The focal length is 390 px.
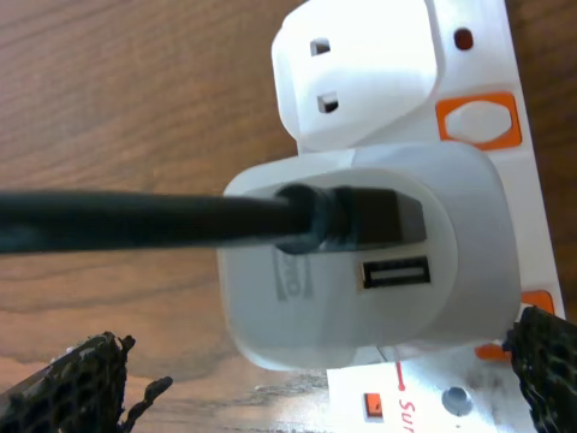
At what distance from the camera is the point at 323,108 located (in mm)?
119

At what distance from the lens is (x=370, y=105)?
0.11m

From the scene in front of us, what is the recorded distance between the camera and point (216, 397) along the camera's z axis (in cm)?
16.1

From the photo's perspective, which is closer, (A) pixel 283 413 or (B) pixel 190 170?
(A) pixel 283 413

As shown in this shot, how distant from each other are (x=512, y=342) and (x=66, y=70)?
22.9 centimetres

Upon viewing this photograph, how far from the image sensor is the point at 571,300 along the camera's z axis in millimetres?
112

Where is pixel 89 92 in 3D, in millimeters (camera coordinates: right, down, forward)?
(-99, -62, 198)

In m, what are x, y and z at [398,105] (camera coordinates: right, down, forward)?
(0.031, -0.031, 0.107)

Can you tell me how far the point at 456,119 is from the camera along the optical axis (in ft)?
0.34

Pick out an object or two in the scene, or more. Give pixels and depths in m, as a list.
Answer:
- charger (103, 223): 0.032 m

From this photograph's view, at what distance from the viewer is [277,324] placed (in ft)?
0.29

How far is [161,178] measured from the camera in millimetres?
177

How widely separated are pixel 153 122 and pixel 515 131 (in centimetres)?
14.7

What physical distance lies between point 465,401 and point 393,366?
2.0 cm

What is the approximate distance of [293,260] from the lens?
3.40 inches

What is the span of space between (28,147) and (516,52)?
23.4cm

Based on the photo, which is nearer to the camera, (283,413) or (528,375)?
(528,375)

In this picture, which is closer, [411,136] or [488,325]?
[488,325]
